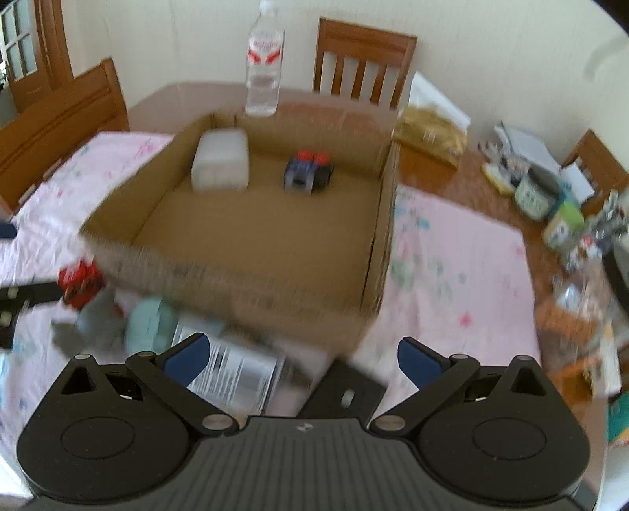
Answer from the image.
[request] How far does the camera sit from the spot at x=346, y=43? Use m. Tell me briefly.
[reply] 0.875 m or so.
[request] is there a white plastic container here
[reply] yes
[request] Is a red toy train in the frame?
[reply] yes
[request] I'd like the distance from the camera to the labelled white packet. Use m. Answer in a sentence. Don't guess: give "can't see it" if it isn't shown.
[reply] It's roughly 0.200 m from the lens.
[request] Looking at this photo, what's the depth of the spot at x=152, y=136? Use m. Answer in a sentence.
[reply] The camera is 0.412 m from the spot at x=152, y=136.
